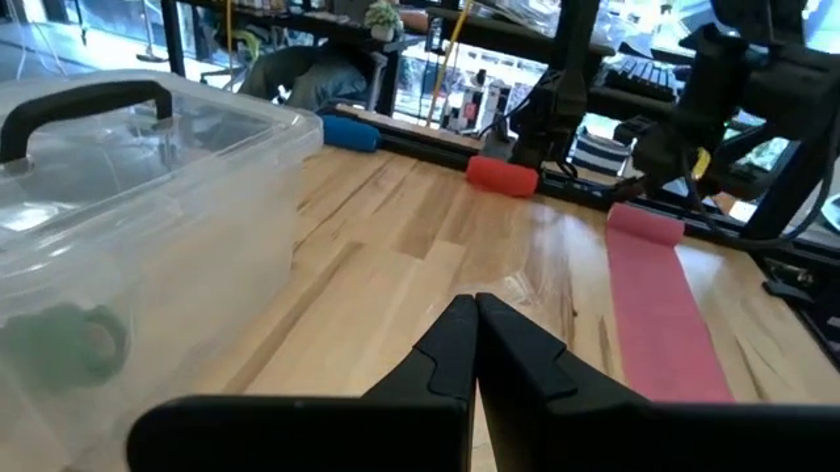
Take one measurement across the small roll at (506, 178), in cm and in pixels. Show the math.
Real size ≈ 11.4 cm
Endpoints: (467, 167), (535, 186)
Size in pixels = sqrt((535 - 467)^2 + (186 - 167)^2) = 71 px
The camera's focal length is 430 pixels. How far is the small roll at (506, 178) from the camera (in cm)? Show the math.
Depth = focal length * real size / size in pixels = 430 * 11.4 / 71 = 69.0 cm
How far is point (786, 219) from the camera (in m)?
0.633
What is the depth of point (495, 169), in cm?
68.3
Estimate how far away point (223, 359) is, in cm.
33.8
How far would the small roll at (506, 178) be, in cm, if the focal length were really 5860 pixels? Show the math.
Depth = focal length * real size / size in pixels = 5860 * 11.4 / 71 = 940.9 cm
